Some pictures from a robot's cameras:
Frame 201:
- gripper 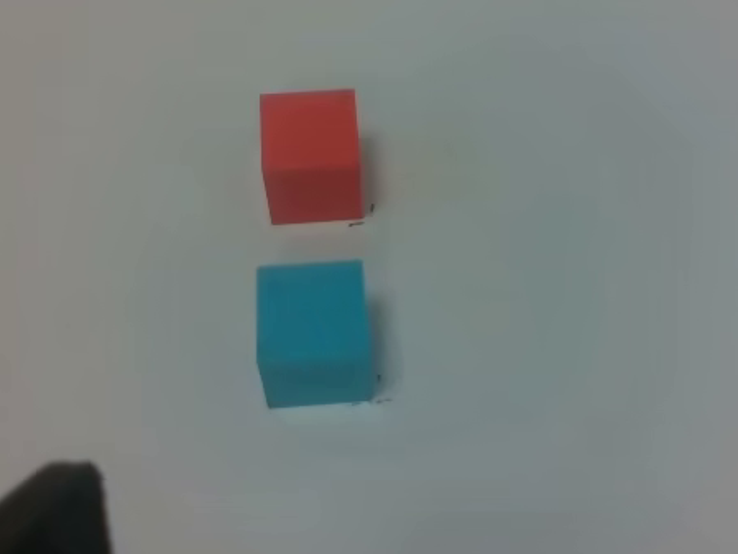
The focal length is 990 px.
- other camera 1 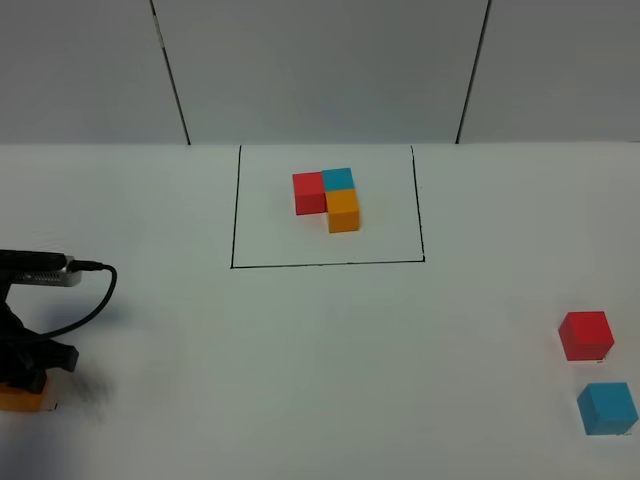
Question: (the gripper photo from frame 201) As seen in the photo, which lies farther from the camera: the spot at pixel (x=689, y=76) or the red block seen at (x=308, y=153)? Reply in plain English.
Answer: I think the spot at pixel (x=689, y=76).

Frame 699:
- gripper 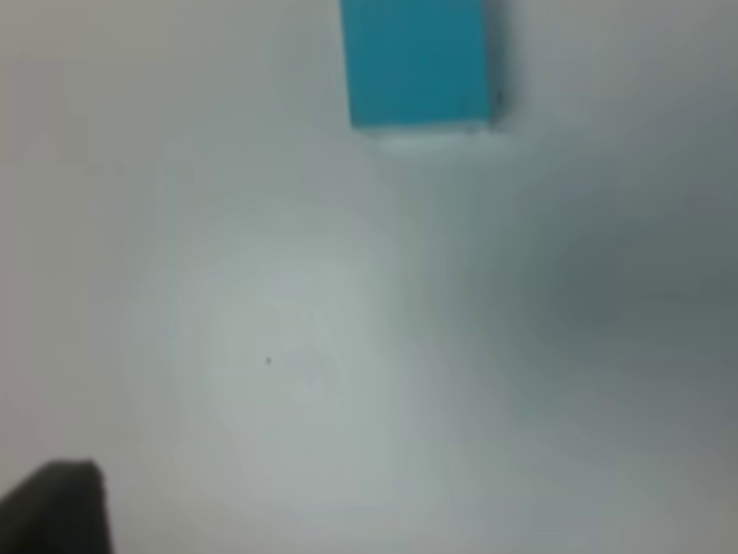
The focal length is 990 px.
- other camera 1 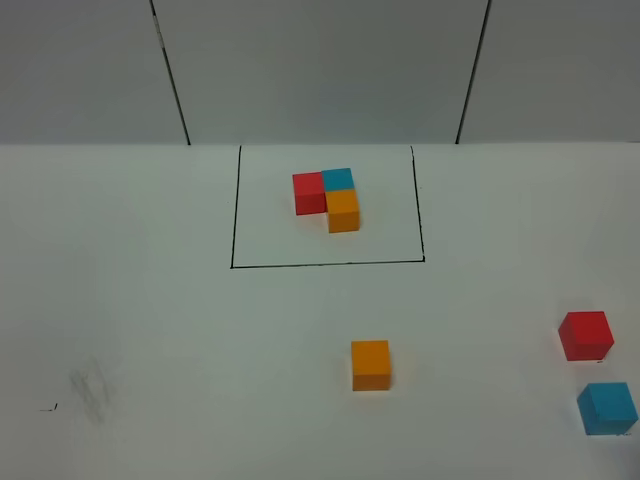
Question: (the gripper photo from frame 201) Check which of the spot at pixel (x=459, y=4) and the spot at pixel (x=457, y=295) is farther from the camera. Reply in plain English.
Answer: the spot at pixel (x=459, y=4)

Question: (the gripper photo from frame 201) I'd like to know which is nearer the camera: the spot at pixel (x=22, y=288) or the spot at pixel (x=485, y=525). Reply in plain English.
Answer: That's the spot at pixel (x=485, y=525).

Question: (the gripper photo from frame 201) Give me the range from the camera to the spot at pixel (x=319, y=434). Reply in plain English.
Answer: About 14.9in from the camera.

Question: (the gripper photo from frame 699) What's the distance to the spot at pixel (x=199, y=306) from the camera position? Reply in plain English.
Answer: Maybe 13.1in.

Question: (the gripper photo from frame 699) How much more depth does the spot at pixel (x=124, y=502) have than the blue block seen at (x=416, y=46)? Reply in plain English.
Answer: by 2.5in

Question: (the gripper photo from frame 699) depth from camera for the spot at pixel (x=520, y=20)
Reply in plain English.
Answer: Around 12.3in.

